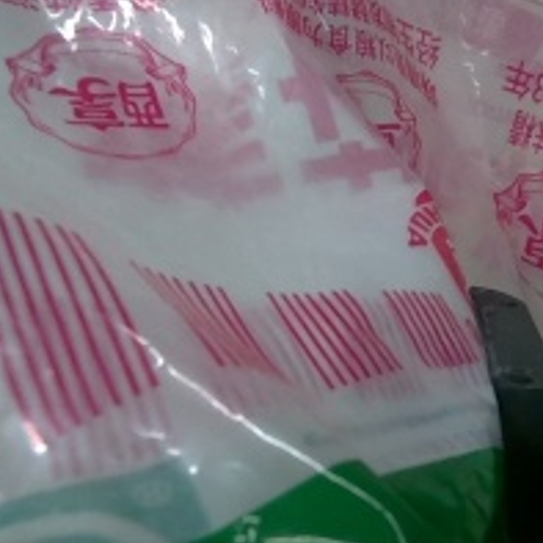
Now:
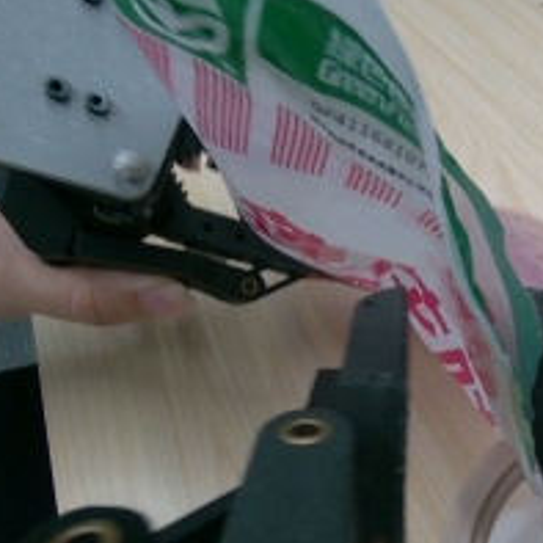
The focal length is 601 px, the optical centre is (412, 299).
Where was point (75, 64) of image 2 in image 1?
out of view
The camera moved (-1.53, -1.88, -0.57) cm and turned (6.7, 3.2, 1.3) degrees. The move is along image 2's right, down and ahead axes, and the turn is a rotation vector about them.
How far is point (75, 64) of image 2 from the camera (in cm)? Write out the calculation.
Match in image 1: out of view, so can't triangulate
Estimated depth ≈ 11.4 cm
